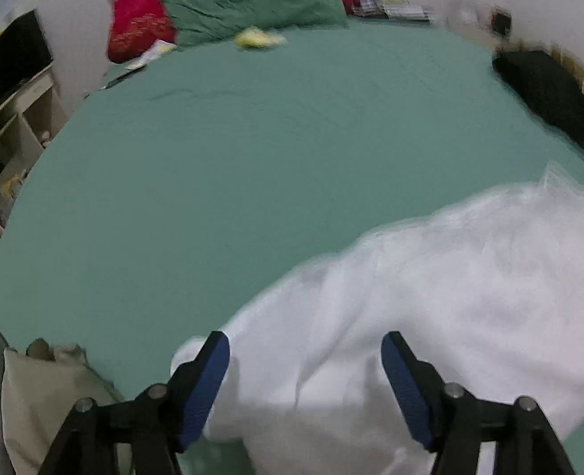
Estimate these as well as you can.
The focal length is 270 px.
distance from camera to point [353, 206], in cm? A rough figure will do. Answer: 23
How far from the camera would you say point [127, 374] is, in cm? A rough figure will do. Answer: 16
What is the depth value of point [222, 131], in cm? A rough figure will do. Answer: 32
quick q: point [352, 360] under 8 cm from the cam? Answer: nope
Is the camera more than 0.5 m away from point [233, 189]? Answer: nope
